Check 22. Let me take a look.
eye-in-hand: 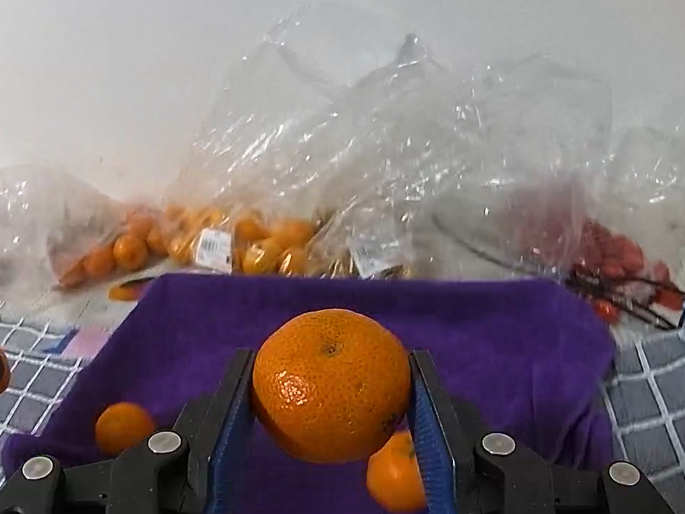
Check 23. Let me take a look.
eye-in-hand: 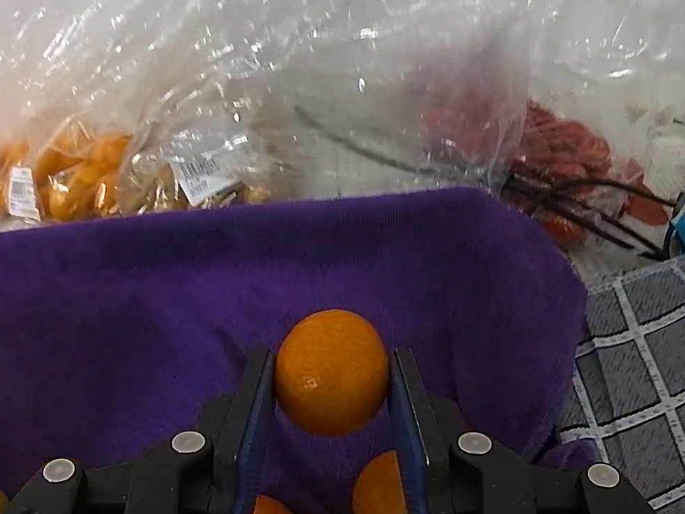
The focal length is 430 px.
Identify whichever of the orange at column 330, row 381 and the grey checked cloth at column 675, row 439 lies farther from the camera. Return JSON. {"value": "grey checked cloth"}
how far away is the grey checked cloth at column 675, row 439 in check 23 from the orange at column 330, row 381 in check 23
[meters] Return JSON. {"value_m": 0.152}
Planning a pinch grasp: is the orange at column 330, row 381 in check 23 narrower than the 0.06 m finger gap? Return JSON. {"value": true}
